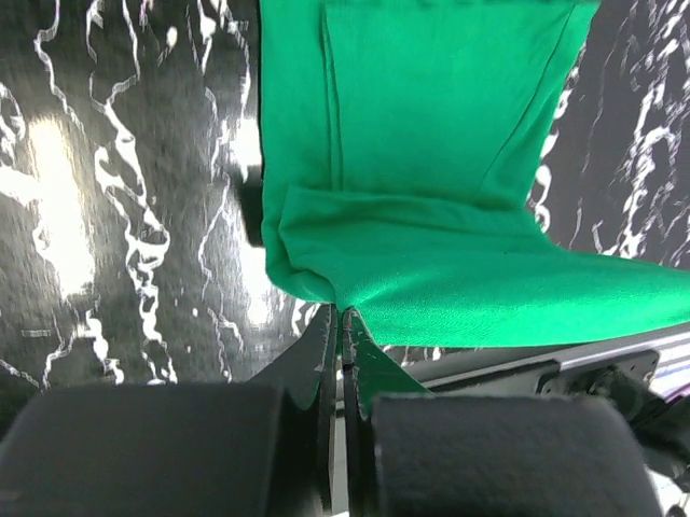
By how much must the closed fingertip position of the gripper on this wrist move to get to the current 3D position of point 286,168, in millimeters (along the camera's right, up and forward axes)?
(-39, 83, 134)

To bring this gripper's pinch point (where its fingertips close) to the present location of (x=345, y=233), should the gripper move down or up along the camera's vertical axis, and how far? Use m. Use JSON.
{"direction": "up", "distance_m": 0.039}

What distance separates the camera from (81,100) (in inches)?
9.15

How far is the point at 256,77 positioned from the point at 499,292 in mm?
197

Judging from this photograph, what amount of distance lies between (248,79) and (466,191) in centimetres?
18.5

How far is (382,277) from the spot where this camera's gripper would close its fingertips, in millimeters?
21

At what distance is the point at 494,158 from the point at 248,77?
0.656 ft

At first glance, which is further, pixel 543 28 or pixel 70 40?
pixel 543 28

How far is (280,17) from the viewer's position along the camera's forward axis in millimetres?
250

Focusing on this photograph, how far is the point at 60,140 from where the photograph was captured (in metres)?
0.235

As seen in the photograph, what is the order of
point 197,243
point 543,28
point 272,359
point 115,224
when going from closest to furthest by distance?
1. point 272,359
2. point 115,224
3. point 197,243
4. point 543,28

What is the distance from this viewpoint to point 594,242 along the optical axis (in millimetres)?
430

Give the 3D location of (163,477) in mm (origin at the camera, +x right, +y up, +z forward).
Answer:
(-13, -15, 29)

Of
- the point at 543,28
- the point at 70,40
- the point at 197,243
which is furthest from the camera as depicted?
the point at 543,28

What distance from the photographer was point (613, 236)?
1.436 ft

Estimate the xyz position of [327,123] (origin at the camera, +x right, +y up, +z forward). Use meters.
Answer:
(-0.013, 0.094, 0.283)

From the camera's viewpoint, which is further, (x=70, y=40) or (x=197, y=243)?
(x=197, y=243)

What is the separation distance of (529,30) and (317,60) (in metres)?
0.164

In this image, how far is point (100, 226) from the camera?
10.14 inches

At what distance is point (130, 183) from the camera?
256mm

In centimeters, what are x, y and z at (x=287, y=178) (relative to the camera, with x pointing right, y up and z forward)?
(-4.0, 5.7, 28.6)

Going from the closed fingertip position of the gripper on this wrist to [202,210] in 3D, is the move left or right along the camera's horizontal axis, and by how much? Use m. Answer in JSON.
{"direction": "left", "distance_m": 0.093}

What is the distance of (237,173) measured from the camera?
0.277 metres

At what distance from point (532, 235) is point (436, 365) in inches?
5.97

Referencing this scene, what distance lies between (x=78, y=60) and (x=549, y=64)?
320 mm

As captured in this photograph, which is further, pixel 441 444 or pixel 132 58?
pixel 132 58

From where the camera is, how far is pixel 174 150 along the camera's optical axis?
0.258 metres
